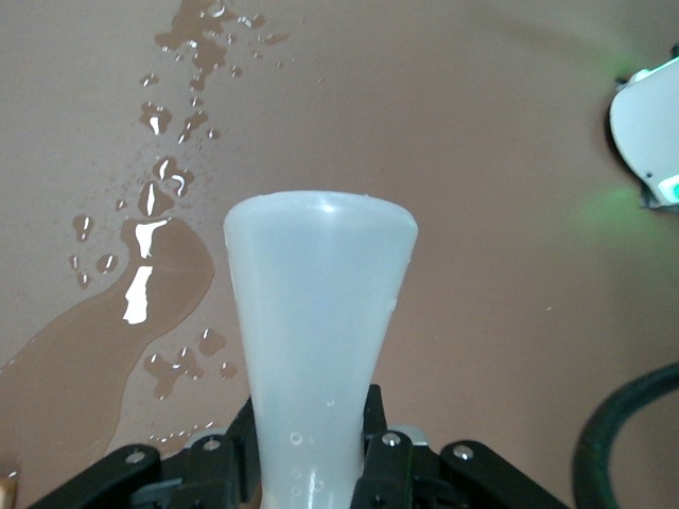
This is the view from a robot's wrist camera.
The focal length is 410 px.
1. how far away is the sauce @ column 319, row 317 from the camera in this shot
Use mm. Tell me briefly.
The sauce @ column 319, row 317 is at a depth of 107 mm.
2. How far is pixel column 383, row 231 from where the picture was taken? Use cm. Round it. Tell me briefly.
Seen from the camera, pixel column 383, row 231 lies at a depth of 11 cm.
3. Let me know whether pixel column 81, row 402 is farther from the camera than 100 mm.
Yes.
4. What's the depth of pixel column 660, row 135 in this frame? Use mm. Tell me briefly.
From the lens, pixel column 660, row 135 is about 464 mm away.
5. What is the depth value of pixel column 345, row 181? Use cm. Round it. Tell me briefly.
In camera coordinates, pixel column 345, row 181 has a depth of 37 cm.
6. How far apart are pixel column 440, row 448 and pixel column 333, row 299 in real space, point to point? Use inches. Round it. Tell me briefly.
A string stretched from pixel column 440, row 448 to pixel column 333, row 299 would measure 11 in.
